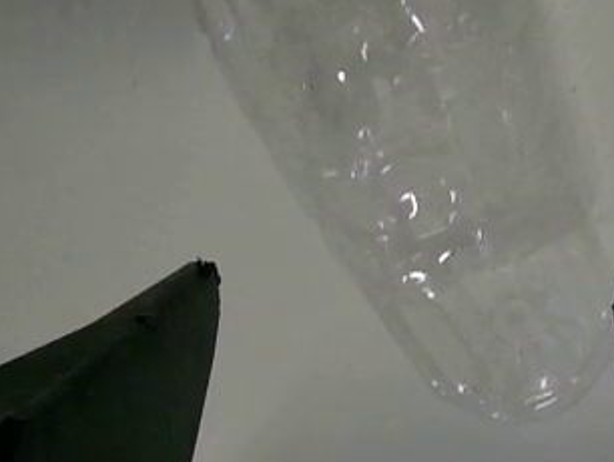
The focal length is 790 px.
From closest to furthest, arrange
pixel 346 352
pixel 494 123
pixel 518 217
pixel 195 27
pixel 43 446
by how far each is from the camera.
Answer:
pixel 43 446, pixel 195 27, pixel 494 123, pixel 518 217, pixel 346 352

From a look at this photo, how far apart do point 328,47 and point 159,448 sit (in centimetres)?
11.0

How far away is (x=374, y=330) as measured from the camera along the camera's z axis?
0.932 ft

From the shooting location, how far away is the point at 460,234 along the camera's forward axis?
0.824 feet

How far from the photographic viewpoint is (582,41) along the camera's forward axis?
19.9cm

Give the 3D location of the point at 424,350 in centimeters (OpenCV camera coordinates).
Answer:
(4.4, 4.4, 29.6)

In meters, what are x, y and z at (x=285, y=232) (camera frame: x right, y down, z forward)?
(-0.006, 0.000, 0.245)

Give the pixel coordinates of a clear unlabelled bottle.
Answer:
[386, 95]

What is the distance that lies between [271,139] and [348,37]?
38 millimetres

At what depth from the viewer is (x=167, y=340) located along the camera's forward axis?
0.413 feet

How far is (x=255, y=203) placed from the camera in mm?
236

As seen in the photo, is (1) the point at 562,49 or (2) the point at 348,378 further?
(2) the point at 348,378

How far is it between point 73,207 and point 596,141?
0.15 metres

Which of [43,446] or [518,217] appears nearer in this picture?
[43,446]

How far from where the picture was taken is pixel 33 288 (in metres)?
0.26

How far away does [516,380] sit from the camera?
1.042ft

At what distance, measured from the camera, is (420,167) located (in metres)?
0.23

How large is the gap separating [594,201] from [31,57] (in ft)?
0.55
